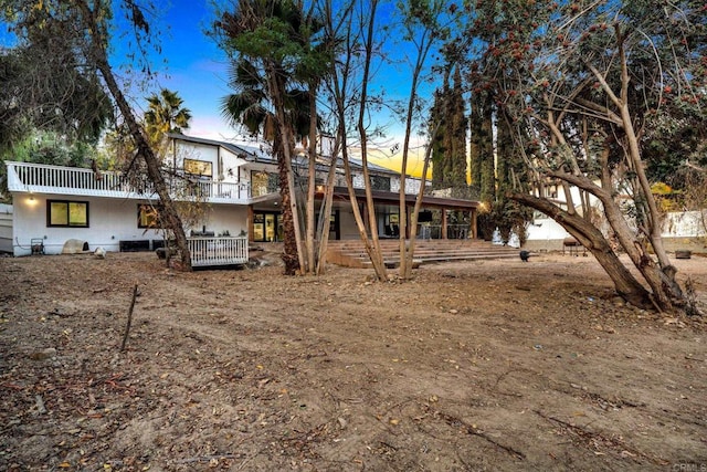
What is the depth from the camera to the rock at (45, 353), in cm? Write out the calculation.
Opposite edges: (31, 358), (56, 350)
True size parallel to the image plane ≈ 29.2 cm
Size in pixels = √((56 - 31)² + (358 - 350)²) = 26 px
Focal length ≈ 360 px
Distance from the camera = focal length × true size / size in pixels = 360 × 29.2 / 26 = 404.3 cm
